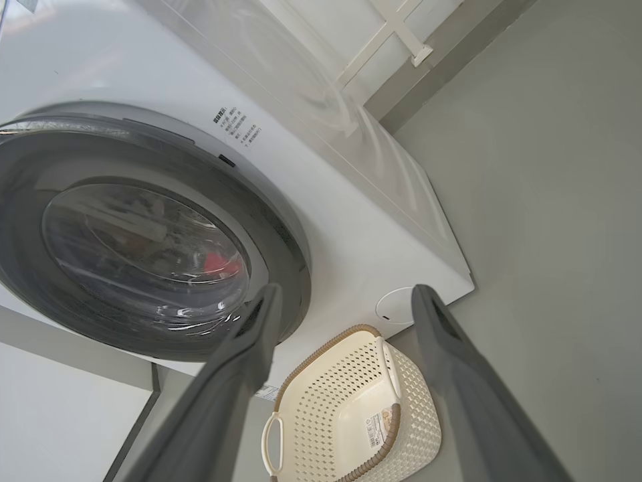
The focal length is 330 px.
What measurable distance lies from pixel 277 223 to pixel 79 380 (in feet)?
5.962

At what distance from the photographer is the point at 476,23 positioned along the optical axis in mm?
907

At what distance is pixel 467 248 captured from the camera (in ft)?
2.041

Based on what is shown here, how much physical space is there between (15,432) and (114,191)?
1.921 m

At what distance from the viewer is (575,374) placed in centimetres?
38.5

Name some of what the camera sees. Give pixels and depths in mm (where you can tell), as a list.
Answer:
- basket (336,375): 634 mm
- closed door (128,234)

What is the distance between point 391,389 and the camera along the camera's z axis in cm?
43.7

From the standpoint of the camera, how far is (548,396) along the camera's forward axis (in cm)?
39.6

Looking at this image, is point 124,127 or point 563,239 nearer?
point 124,127

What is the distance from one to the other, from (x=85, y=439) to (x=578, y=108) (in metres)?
2.372

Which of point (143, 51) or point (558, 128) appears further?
point (558, 128)

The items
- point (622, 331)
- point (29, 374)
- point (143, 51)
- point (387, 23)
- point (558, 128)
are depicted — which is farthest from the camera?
point (29, 374)

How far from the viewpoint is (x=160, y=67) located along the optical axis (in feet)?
1.054

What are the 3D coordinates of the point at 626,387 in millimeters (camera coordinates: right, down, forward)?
(336, 161, 340)

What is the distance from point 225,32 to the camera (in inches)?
15.93

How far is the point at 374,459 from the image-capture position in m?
0.392

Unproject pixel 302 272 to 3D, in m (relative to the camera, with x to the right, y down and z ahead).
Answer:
(-0.025, 0.043, 0.453)

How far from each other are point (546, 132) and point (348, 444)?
69.3 centimetres
